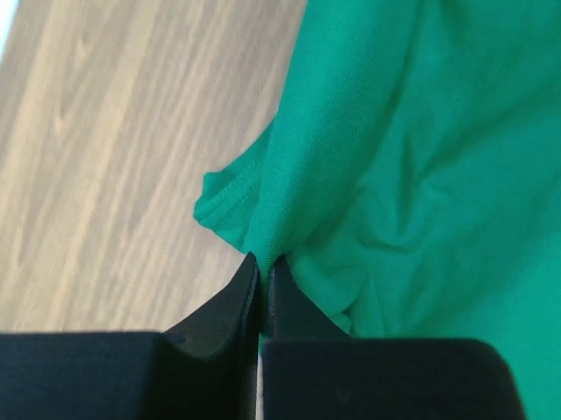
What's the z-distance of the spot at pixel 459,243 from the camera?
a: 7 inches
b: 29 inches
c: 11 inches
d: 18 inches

a: 7 inches

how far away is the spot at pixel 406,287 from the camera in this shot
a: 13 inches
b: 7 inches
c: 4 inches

b: 7 inches

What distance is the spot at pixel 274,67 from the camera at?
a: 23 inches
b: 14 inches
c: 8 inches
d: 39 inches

c: 8 inches

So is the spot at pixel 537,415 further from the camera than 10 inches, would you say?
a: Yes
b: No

b: No

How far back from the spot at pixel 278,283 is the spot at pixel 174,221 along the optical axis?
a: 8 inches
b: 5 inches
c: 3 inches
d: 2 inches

b: 5 inches

